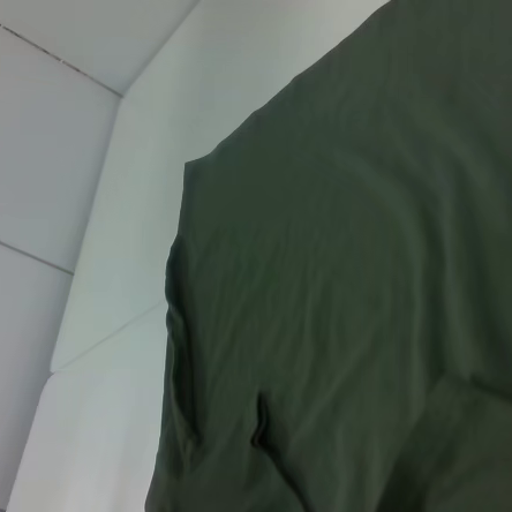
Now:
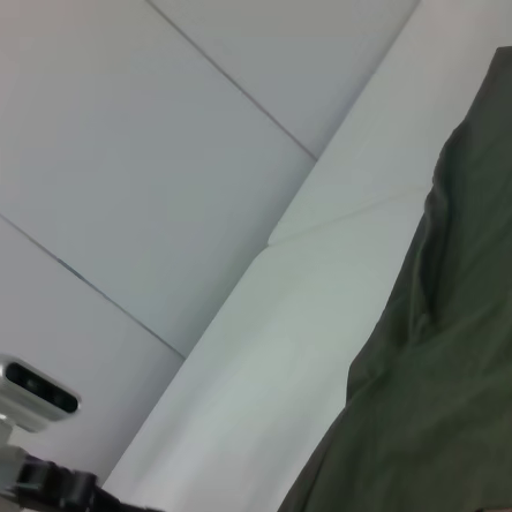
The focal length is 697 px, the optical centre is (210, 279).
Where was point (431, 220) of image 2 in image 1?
[174, 341]
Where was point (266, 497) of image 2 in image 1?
out of view
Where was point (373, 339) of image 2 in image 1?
[156, 473]
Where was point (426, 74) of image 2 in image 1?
[140, 182]
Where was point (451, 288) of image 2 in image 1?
[205, 407]
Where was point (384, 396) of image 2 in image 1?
out of view
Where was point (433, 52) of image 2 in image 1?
[141, 159]
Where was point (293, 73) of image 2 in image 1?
[23, 201]
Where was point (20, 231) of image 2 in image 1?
out of view
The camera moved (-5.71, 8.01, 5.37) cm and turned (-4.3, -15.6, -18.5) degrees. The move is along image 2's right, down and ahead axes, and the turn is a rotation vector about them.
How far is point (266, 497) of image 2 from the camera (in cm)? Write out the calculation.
In image 1: out of view, so can't triangulate
Depth ≈ 58.7 cm
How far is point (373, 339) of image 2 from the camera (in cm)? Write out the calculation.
In image 1: (156, 473)
Lens distortion: small
Corrected for the turn = (156, 473) rotated by (4.3, 15.6, 18.5) degrees = (293, 423)
Shift in y = 423 - 339 = 84 px
Pixels from centre = 423 - 279 = 144 px
Depth = (focal length × move down - pixels from centre × move ahead) / shift = (697 × 8.01 - 144 × 5.37) / 84 = (5582.97 - 773.28) / 84 = 4809.69 / 84 = 57.3 cm
